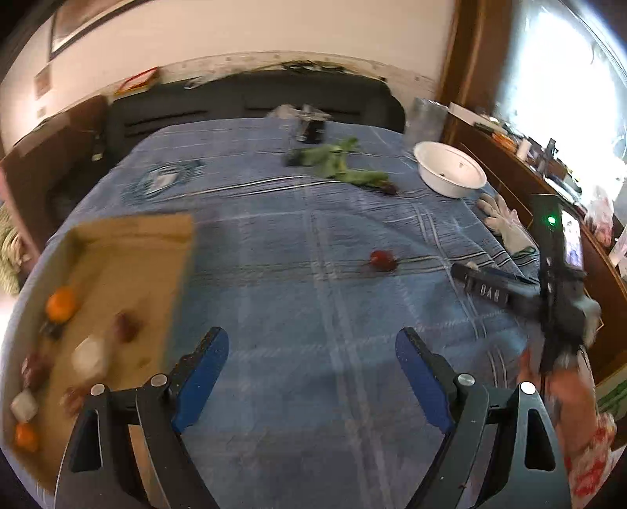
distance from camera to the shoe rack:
Not in frame.
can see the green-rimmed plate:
Nope.
cardboard box pixel:
129,251
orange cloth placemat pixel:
Not in view.
viewer distance to the point at 380,300:
220 millimetres.
